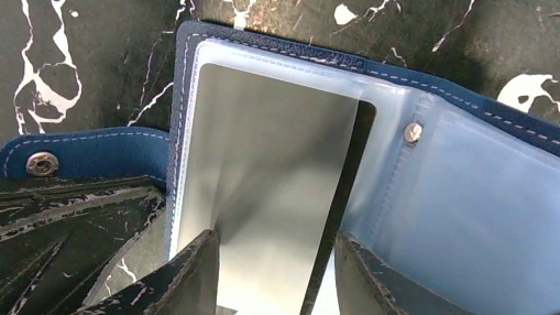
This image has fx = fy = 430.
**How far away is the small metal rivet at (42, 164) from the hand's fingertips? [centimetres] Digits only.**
8.1

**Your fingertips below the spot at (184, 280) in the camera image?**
no

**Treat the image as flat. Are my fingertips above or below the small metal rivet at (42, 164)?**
below

